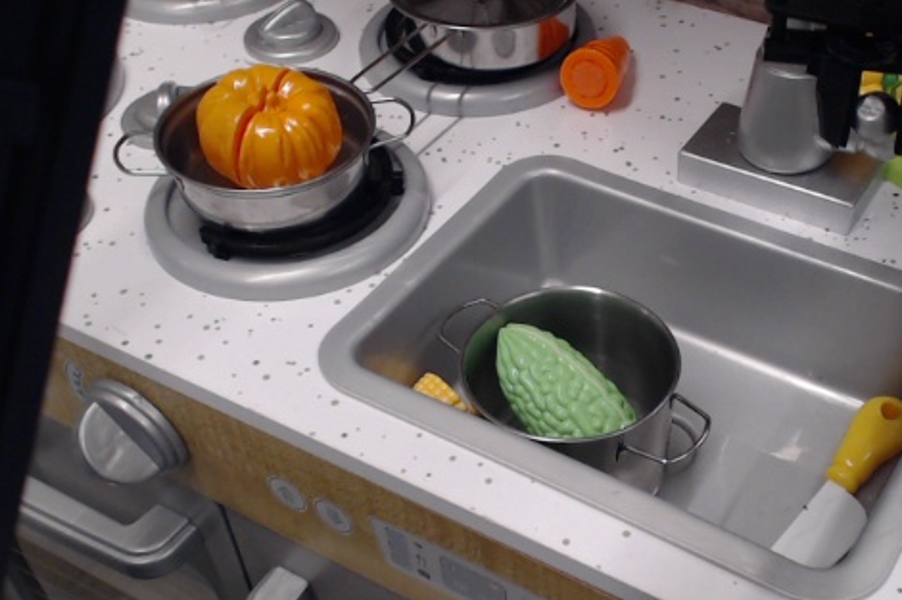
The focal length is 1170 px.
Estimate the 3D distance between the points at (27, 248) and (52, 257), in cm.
0.4
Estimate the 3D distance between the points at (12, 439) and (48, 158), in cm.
4.4
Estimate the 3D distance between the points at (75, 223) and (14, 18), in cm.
3.1
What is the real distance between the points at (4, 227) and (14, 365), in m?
0.022
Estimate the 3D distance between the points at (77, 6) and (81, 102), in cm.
1.3
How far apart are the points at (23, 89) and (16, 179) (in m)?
0.012
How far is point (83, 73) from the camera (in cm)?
15.5
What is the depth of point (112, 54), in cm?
15.7
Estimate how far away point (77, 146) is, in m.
0.159
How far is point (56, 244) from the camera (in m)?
0.164
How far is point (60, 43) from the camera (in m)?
0.150
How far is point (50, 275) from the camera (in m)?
0.165
